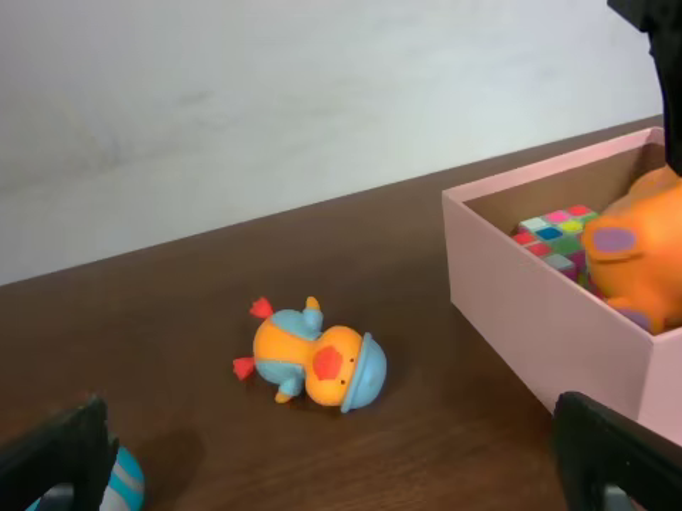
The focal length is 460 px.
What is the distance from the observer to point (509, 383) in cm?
30.7

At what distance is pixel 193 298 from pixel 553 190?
352 millimetres

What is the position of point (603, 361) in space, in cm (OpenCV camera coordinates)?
(12.4, 5.0, 21.7)

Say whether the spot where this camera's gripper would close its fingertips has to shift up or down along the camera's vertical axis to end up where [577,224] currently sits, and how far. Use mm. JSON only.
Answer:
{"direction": "up", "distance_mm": 57}

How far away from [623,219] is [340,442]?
0.20 m

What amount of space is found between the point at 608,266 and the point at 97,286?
1.745 feet

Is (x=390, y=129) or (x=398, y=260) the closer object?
(x=398, y=260)

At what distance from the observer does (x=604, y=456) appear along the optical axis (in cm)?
7.8

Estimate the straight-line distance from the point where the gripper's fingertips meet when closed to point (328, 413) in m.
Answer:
0.23

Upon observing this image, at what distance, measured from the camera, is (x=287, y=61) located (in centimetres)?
54.6

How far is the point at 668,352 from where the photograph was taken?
0.615 ft

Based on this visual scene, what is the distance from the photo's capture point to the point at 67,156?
0.55 meters

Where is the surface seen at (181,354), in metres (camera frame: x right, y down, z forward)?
(-0.140, 0.086, 0.401)

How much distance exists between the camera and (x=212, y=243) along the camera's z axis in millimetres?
585

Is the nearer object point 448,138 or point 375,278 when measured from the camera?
point 375,278

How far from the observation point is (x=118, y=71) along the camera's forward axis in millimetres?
519

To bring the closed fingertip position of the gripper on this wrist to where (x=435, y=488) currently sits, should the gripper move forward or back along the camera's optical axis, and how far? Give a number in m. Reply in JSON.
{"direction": "forward", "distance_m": 0.159}

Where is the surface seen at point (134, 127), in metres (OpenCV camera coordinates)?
(-0.248, -0.154, 0.547)

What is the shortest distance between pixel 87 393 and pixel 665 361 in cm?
40.1

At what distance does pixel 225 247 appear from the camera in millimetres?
566

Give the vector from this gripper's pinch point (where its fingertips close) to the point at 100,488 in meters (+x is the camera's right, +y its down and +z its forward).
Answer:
(-0.046, 0.012, -0.006)

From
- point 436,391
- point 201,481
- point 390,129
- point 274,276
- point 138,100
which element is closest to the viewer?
point 201,481

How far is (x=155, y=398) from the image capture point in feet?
1.18

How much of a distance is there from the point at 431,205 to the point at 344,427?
32.8 centimetres

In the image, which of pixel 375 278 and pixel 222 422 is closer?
pixel 222 422

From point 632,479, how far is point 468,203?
28.7cm

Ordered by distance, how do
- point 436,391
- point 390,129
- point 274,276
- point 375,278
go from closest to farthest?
point 436,391 → point 375,278 → point 274,276 → point 390,129
